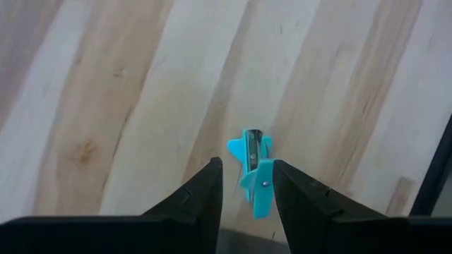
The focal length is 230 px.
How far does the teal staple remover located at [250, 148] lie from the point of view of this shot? Roughly 14.8 centimetres.
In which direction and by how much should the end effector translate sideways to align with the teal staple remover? 0.4 centimetres to the right.
